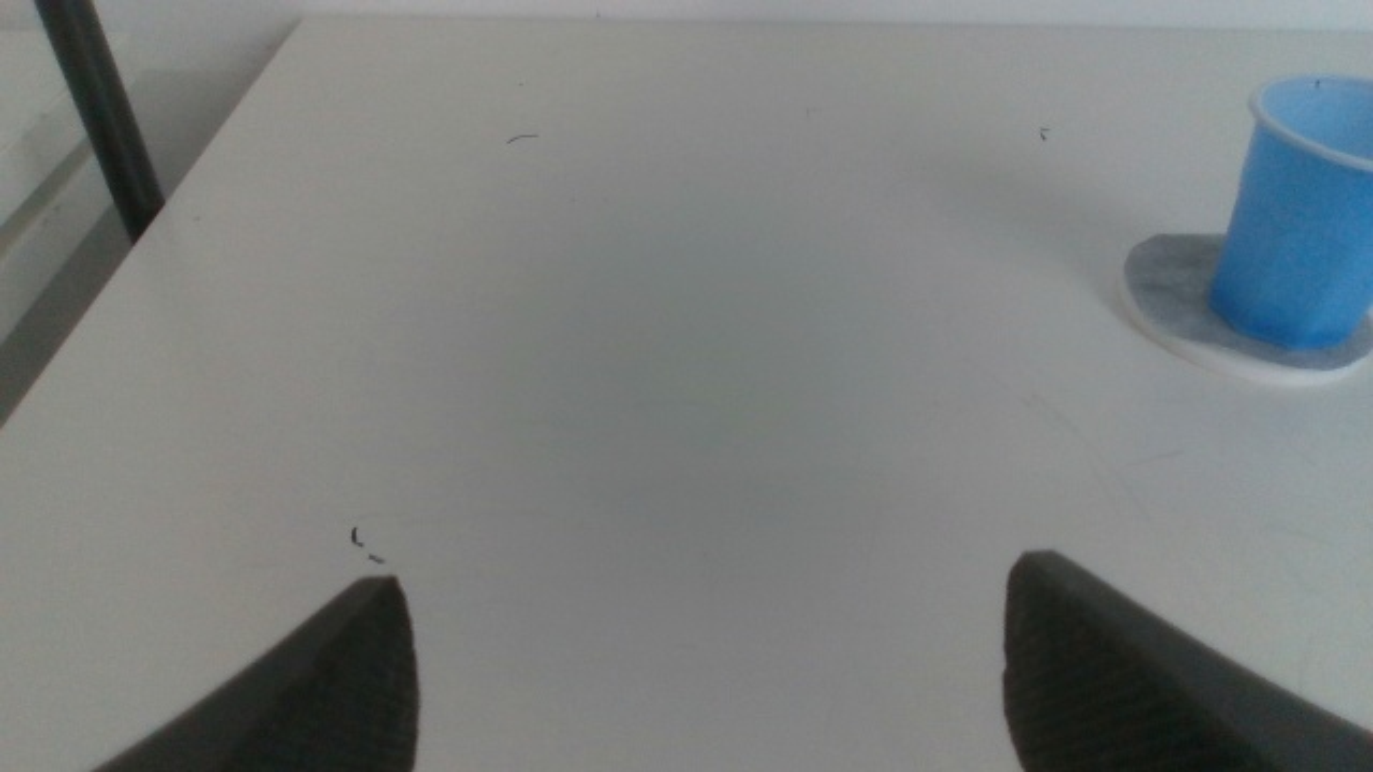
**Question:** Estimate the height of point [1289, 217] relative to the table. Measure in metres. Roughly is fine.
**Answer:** 0.05

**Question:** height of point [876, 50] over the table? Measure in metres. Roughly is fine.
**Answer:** 0.00

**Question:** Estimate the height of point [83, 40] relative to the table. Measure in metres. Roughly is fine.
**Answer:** 0.07

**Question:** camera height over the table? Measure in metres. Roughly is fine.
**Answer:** 0.21

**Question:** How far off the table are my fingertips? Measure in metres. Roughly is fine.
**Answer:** 0.11

